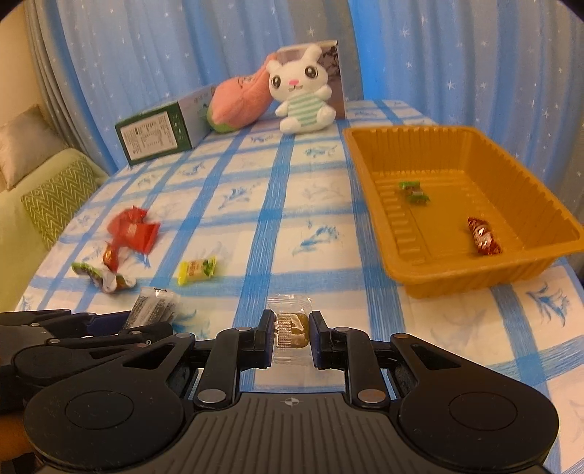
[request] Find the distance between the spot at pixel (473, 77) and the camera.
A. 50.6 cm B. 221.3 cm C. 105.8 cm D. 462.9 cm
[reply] A
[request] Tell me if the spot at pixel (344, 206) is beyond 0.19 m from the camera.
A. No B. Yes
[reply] B
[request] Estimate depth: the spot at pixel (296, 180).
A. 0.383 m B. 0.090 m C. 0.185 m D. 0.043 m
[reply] A
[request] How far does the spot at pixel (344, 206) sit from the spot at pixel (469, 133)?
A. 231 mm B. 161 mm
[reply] A
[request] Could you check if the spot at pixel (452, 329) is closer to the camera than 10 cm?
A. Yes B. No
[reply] B
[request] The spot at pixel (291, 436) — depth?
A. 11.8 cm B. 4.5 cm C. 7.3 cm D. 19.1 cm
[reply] B
